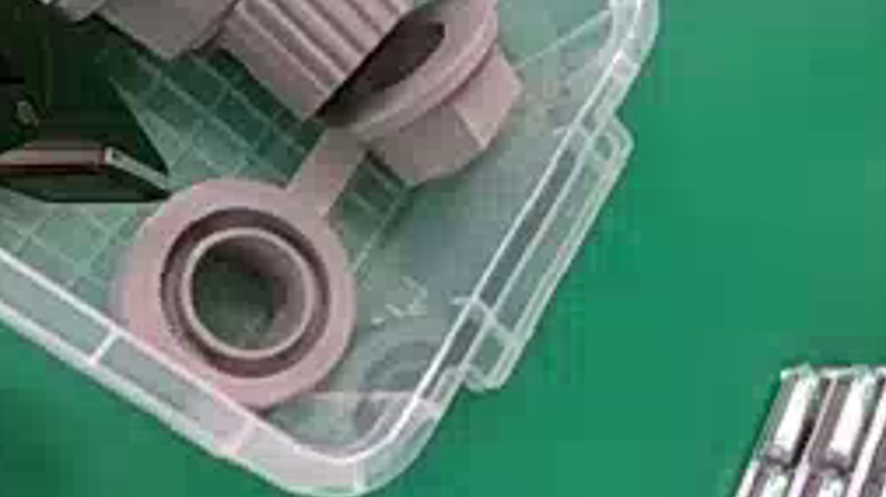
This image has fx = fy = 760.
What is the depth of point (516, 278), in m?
0.298
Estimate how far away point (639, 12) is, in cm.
33.4
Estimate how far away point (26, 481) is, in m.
0.324
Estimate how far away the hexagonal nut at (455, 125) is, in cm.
36.5
